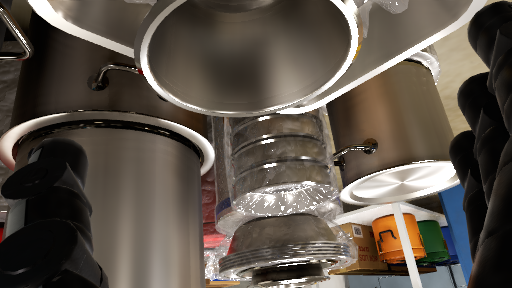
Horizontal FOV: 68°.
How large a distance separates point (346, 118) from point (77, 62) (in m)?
0.501

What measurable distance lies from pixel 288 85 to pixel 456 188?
2107mm

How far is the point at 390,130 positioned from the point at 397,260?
1.925 m

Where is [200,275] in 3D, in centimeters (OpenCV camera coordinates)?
(-8.6, 20.4, 59.2)

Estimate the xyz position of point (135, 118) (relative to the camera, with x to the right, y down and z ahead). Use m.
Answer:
(-0.180, -0.038, 0.569)

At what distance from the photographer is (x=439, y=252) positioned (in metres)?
2.614

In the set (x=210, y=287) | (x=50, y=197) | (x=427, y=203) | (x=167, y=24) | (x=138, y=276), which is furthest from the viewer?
(x=210, y=287)

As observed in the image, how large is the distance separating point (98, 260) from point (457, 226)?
78.34 inches

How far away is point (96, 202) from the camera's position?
0.516 meters

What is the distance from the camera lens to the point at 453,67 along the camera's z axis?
51.72 inches

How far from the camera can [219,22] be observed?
0.869 ft

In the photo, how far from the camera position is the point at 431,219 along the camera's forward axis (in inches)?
107.44

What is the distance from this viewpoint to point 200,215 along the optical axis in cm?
64.7

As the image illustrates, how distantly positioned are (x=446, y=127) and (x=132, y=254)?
0.598 metres

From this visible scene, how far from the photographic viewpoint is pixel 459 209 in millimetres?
2015

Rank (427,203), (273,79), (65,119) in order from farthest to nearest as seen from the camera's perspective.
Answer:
(427,203) > (65,119) > (273,79)

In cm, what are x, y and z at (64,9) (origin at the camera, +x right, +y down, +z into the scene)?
(-12.2, -8.6, 24.3)

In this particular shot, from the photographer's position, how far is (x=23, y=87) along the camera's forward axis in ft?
2.014

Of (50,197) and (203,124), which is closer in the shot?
(50,197)

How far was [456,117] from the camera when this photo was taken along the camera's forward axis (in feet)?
5.499

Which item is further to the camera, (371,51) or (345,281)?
(345,281)

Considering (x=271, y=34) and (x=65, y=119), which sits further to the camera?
(x=65, y=119)

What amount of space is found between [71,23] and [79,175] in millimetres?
163
